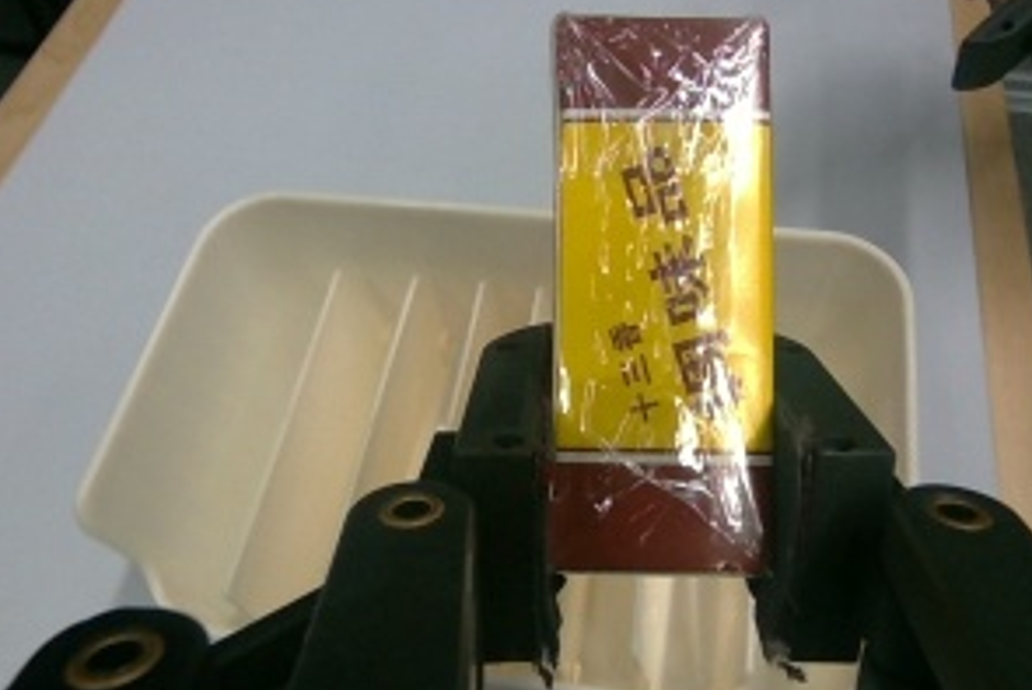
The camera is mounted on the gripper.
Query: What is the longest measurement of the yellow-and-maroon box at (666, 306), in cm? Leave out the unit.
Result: 6.5
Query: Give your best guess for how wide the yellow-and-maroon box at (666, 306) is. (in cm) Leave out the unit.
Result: 2.6
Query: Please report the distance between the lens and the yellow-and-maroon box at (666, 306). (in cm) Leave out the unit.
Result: 9.0
